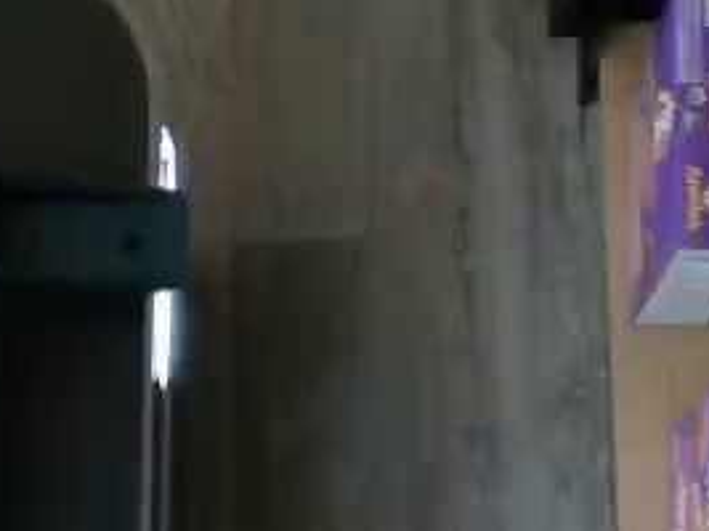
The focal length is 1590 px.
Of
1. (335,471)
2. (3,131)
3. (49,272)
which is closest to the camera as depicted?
(49,272)

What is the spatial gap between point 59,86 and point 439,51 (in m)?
0.404

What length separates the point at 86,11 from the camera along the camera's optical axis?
2.327ft

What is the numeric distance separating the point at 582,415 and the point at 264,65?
0.309 metres

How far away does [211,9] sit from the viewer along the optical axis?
106.8 cm

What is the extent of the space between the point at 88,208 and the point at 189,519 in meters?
0.370

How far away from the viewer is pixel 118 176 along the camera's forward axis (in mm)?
693

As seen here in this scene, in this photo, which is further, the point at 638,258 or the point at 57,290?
the point at 638,258

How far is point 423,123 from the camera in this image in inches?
41.12

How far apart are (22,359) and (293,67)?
0.427 meters

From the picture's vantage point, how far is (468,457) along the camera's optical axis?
0.990 metres

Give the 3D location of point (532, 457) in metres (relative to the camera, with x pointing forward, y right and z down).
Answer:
(0.989, 0.111, 0.120)

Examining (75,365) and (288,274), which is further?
(288,274)

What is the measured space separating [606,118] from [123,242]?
408 millimetres

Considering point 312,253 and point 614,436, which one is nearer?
point 614,436

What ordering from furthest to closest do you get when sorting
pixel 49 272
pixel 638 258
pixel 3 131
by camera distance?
pixel 638 258, pixel 3 131, pixel 49 272

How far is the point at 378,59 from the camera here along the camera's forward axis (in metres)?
1.056

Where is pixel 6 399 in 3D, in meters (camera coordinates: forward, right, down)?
(0.672, -0.144, 0.056)

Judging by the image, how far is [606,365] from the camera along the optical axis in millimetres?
1001

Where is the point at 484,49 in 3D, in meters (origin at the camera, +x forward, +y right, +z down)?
(1.055, 0.086, -0.142)

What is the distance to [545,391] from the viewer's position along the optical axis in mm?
999

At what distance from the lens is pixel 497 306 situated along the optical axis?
39.88 inches

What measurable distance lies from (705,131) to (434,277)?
30.1cm
